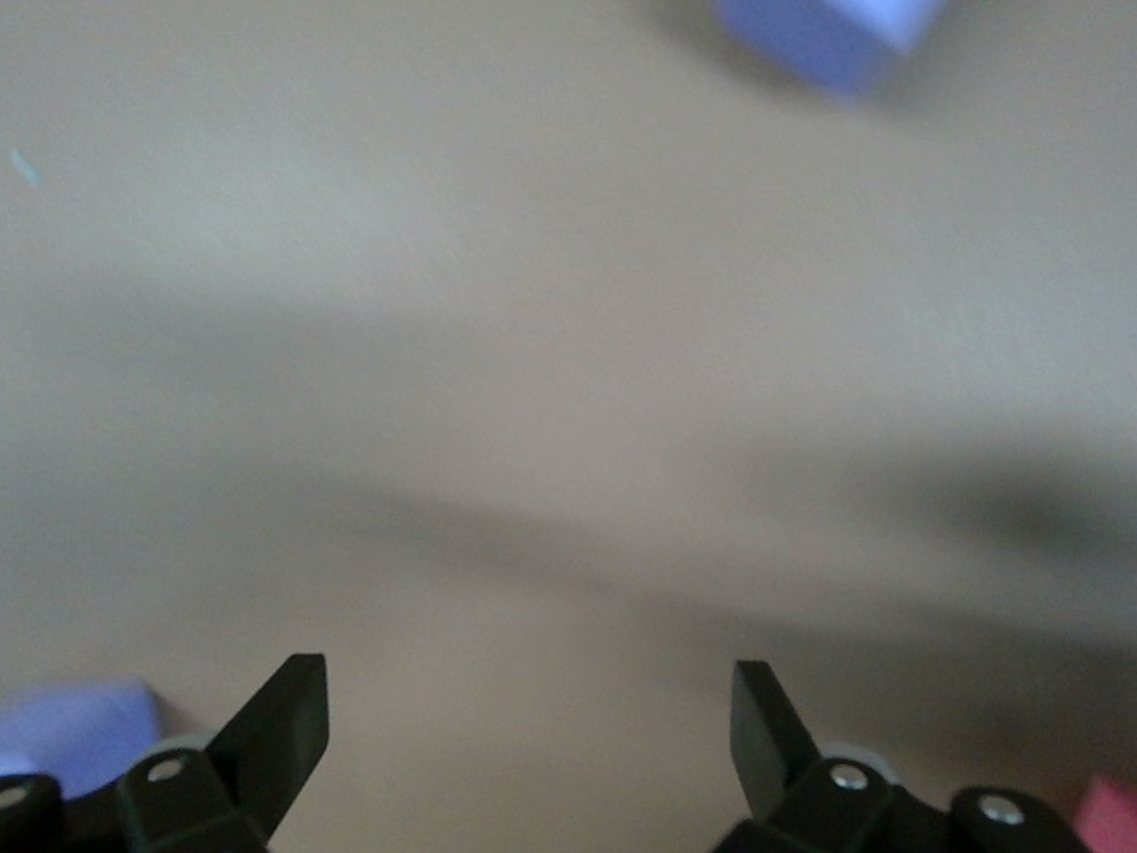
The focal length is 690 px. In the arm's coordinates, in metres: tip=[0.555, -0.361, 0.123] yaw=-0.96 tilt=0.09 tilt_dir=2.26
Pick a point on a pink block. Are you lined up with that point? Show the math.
Pink block: pixel (1107, 816)
Spot straight below the gripper: (576, 554)
Error right in the picture ≈ 0.213 m
Error up in the picture ≈ -0.107 m
Picture right, in the arm's axes = (cos(yaw), sin(yaw)) = (cos(-0.96), sin(-0.96)) = (0.574, -0.819)
Picture up, in the arm's axes = (-sin(yaw), cos(yaw)) = (0.819, 0.574)
Move = error right · picture right + error up · picture up = 0.213 · (0.574, -0.819) + (-0.107) · (0.819, 0.574) = (0.035, -0.236) m
New position = tip + move = (0.555, -0.361) + (0.035, -0.236) = (0.590, -0.597) m
Length of the move = √(0.035² + (-0.236)²) = 0.239 m
Lined up (within 0.02 m)? 0.239 ≥ 0.02, so no
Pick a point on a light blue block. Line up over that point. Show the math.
Light blue block: pixel (80, 733)
Spot straight below the gripper: (576, 554)
Error right in the picture ≈ -0.213 m
Error up in the picture ≈ -0.073 m
Picture right, in the arm's axes = (cos(yaw), sin(yaw)) = (cos(-0.96), sin(-0.96)) = (0.574, -0.819)
Picture up, in the arm's axes = (-sin(yaw), cos(yaw)) = (0.819, 0.574)
Move = error right · picture right + error up · picture up = -0.213 · (0.574, -0.819) + (-0.073) · (0.819, 0.574) = (-0.182, 0.133) m
New position = tip + move = (0.555, -0.361) + (-0.182, 0.133) = (0.373, -0.228) m
Length of the move = √((-0.182)² + 0.133²) = 0.225 m
Lined up before moving (within 0.02 m)? 0.225 ≥ 0.02, so no
